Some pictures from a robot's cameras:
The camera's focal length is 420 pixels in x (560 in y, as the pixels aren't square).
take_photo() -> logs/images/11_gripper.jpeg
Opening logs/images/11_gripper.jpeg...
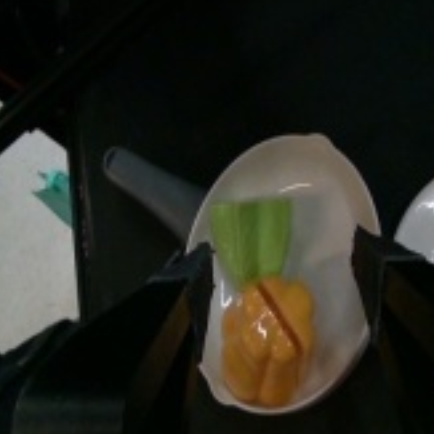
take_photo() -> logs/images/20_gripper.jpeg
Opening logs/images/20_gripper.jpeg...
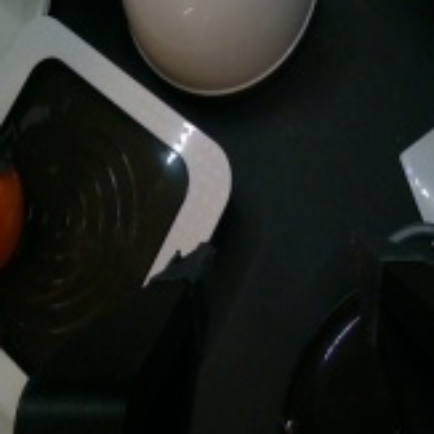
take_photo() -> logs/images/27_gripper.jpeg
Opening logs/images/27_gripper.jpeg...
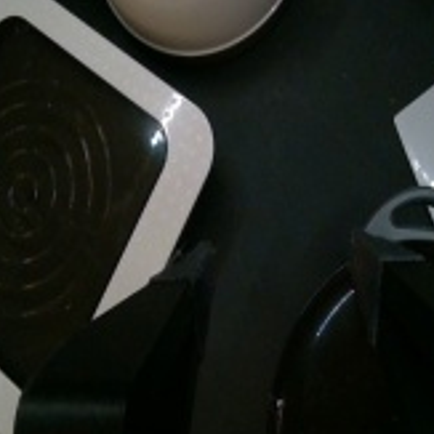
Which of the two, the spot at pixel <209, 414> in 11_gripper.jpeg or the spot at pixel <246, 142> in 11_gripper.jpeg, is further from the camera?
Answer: The spot at pixel <246, 142> in 11_gripper.jpeg
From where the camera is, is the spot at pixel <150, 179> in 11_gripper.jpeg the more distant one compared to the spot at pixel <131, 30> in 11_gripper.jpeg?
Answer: No
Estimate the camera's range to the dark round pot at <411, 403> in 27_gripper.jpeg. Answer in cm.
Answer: 10.5 cm
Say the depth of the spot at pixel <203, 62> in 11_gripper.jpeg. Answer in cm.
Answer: 38.7 cm
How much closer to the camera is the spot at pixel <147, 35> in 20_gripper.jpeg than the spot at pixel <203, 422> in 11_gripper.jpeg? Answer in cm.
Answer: 3.9 cm
